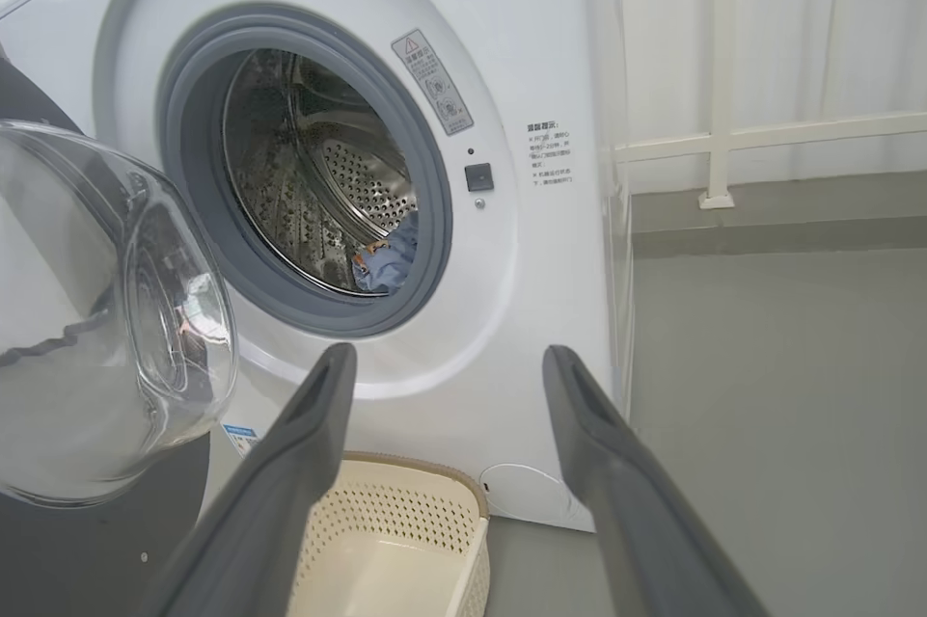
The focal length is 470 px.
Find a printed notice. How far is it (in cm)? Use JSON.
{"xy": [412, 48], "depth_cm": 35.6}
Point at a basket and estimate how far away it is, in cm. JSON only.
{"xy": [391, 572], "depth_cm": 61.8}
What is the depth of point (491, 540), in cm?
61.8
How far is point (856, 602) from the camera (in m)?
0.454
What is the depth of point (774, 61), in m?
1.012
